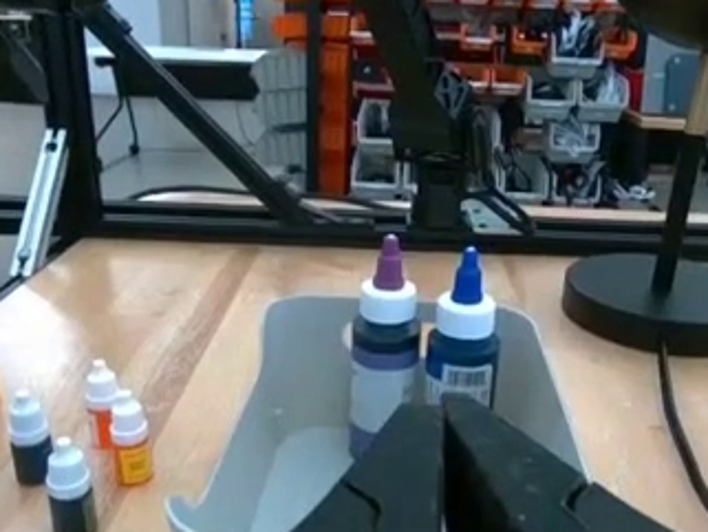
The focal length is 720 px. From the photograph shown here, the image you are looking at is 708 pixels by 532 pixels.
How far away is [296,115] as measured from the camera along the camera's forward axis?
2.63m

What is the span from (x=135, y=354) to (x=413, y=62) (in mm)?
327

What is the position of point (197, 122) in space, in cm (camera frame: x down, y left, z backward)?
(-13.4, 14.7, -68.6)

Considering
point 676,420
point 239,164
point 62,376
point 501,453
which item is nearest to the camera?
point 501,453

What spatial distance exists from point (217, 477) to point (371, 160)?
207.7 cm

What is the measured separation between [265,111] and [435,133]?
7.011 feet

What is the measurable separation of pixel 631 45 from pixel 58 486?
2138 millimetres

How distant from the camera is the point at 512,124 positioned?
2294 mm

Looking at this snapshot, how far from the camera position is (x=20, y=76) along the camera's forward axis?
0.29 meters

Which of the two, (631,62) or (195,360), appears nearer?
(195,360)

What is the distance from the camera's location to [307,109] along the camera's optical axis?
8.341ft

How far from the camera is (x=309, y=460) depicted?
37.1cm

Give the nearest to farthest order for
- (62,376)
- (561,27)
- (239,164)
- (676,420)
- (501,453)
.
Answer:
(501,453) < (676,420) < (62,376) < (239,164) < (561,27)

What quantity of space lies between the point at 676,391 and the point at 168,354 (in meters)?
0.34

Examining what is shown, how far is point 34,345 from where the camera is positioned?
50.5 centimetres

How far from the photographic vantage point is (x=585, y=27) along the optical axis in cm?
203.9

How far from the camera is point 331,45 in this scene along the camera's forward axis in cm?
240.6

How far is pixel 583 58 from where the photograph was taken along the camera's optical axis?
207.5cm

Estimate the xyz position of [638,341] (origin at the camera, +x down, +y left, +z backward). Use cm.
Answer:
(5.4, -20.6, -51.3)

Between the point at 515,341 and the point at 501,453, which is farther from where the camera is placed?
the point at 515,341

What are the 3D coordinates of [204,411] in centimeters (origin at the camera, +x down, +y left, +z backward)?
(8.7, 8.9, -42.6)

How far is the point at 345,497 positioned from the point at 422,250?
0.64 meters

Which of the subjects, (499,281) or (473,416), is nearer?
(473,416)
